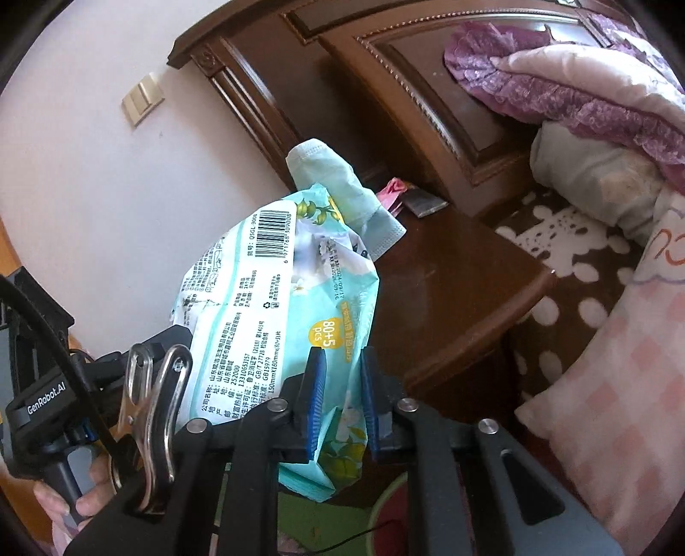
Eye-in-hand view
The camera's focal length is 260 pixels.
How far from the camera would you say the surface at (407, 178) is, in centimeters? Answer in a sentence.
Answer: Relative to the camera, the surface at (407, 178) sits at a depth of 36.8 cm.
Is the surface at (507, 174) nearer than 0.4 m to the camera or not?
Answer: Yes
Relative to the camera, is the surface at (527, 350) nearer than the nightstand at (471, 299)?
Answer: No
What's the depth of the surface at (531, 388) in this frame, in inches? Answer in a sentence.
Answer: The camera sees the surface at (531, 388) at a depth of 7.6 in.
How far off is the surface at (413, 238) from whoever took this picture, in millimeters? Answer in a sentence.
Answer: The estimated depth of the surface at (413, 238) from the camera is 255 mm.
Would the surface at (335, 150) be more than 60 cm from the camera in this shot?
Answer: No
